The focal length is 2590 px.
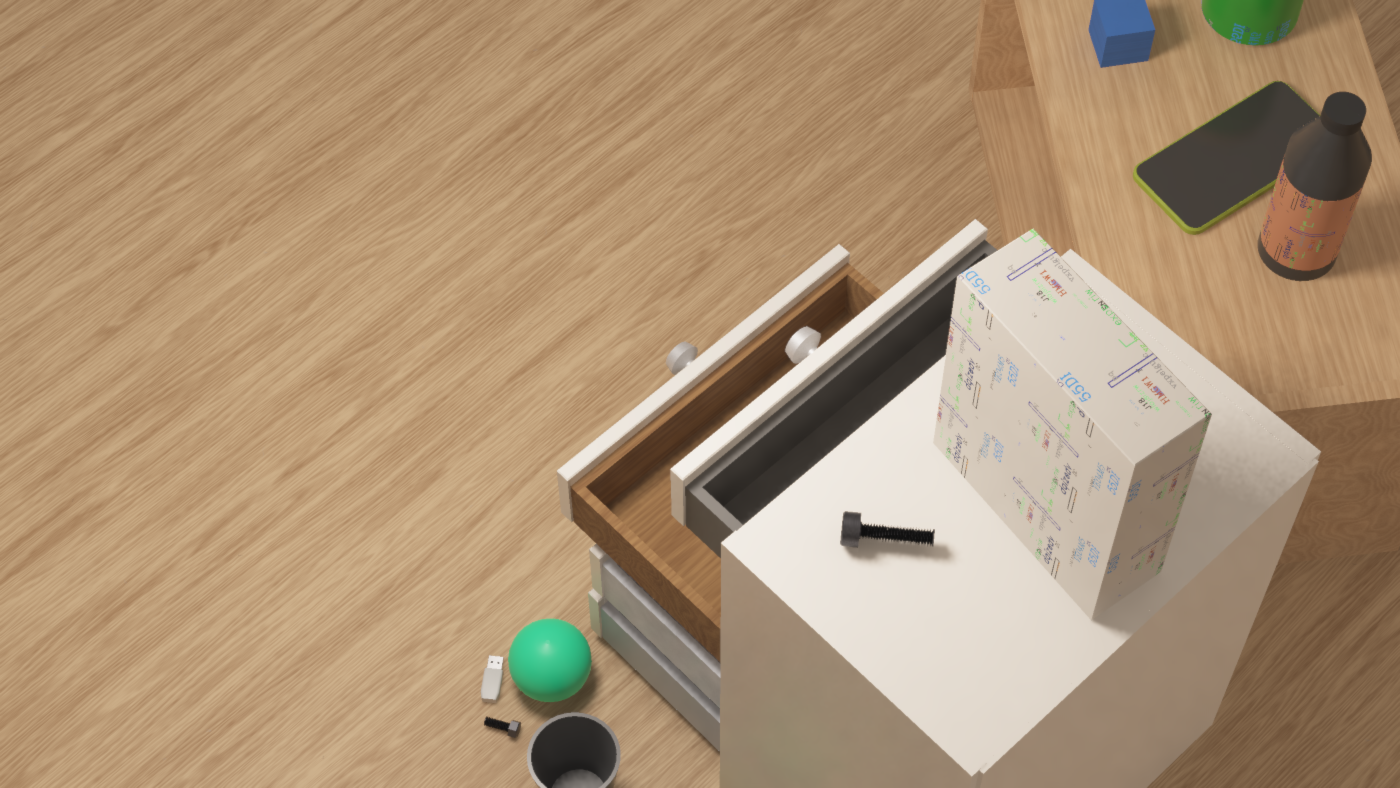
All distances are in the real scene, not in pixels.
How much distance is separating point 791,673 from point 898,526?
0.138 m

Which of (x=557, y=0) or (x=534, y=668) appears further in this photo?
(x=557, y=0)

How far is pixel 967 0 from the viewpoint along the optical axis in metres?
2.460

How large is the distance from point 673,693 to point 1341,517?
55.7 centimetres

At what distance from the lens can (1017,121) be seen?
93.17 inches

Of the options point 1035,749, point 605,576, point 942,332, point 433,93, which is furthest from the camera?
point 433,93

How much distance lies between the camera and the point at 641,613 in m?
1.982

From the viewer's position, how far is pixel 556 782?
204.7 cm

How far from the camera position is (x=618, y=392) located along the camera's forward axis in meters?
2.237

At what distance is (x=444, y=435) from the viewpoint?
2.216 metres

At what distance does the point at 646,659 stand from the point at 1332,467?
0.556 meters

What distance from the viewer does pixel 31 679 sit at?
209.9cm

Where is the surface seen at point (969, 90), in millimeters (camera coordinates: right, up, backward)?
(250, 281, -2401)

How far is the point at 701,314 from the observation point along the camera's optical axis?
2278 mm

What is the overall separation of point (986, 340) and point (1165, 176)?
52.2 cm

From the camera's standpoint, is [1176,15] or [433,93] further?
[433,93]

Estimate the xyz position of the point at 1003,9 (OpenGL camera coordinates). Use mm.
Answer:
(268, 339, -2286)

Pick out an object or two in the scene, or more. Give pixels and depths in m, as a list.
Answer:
- ball [549,660]: 2.036 m
